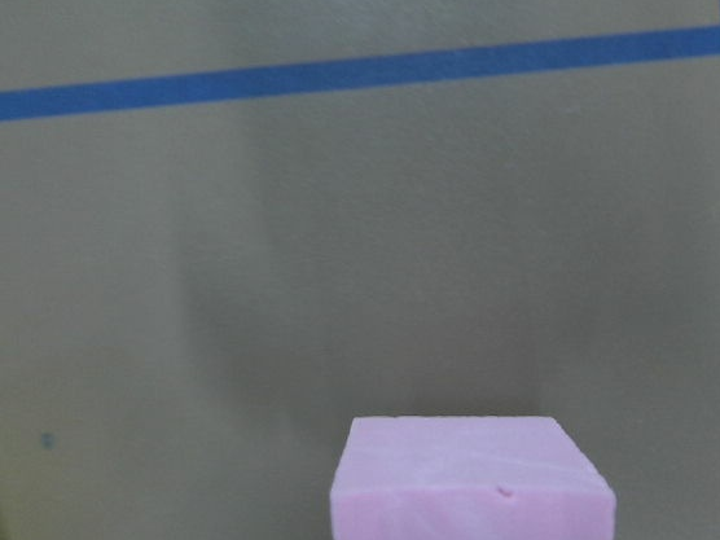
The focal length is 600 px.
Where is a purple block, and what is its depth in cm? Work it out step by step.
Location: (459, 495)
Edge pixels: (330, 495), (613, 495)
Size in the image = 613 - 330 = 283 px
Real size: about 5.9 cm
Depth = focal length * real size / size in the image = 600 * 5.9 / 283 = 12.5 cm
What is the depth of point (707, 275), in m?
0.202
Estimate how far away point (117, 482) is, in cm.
20.3
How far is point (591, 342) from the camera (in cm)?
20.2
